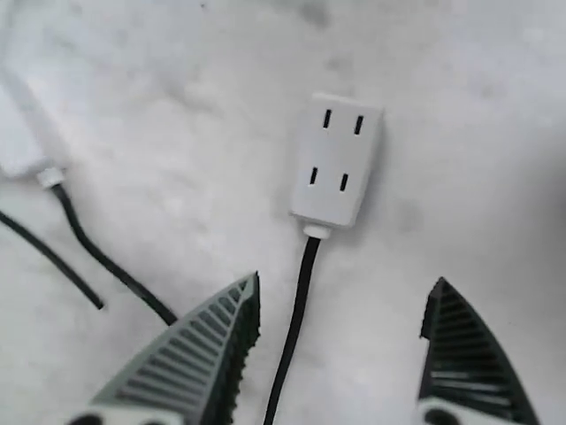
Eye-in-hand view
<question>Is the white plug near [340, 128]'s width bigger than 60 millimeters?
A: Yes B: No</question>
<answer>B</answer>
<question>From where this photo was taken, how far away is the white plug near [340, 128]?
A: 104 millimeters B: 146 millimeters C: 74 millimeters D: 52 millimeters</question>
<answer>B</answer>
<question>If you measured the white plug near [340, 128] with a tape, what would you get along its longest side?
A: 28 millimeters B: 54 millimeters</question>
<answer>B</answer>
